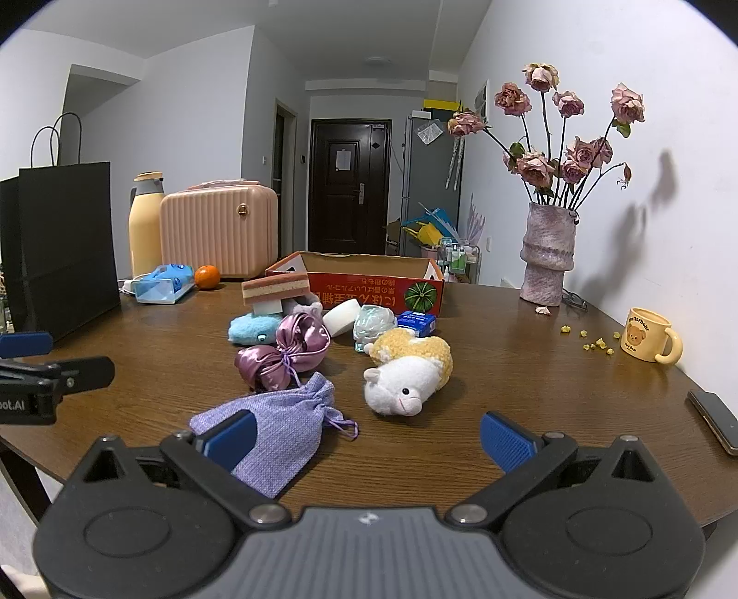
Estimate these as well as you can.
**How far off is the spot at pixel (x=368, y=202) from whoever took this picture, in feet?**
16.0 feet

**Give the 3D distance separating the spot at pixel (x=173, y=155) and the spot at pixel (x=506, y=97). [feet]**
10.7 feet

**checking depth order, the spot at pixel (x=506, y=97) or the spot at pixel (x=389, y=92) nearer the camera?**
the spot at pixel (x=506, y=97)

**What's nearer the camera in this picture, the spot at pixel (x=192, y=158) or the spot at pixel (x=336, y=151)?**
the spot at pixel (x=192, y=158)

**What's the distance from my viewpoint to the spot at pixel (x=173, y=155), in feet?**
8.6 feet

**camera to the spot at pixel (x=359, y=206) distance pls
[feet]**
16.1 feet

